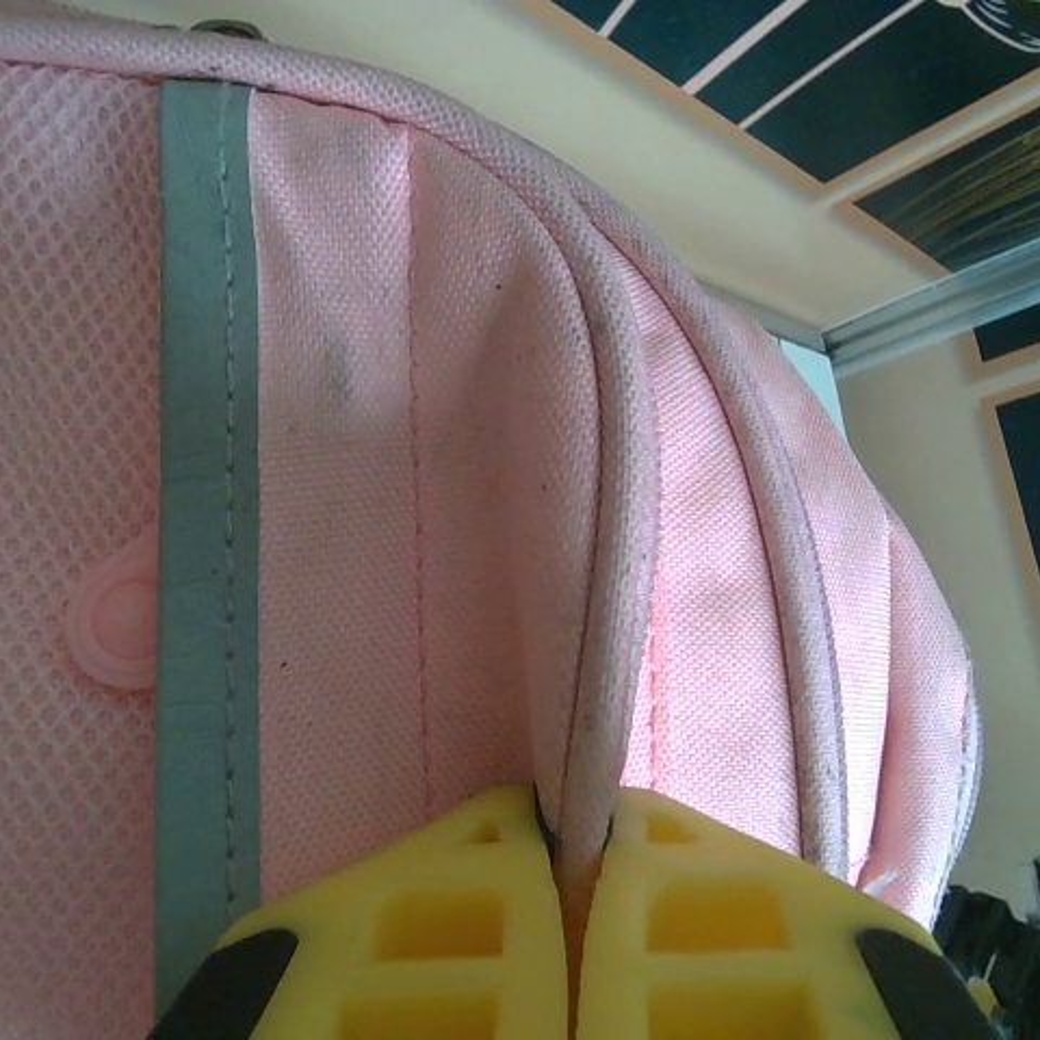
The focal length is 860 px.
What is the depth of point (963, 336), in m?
0.80
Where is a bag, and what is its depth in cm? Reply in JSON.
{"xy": [263, 356], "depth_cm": 10.1}
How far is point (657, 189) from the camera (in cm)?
54.9
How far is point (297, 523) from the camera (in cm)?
10.2
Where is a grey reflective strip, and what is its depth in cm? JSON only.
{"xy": [211, 499], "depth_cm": 9.9}
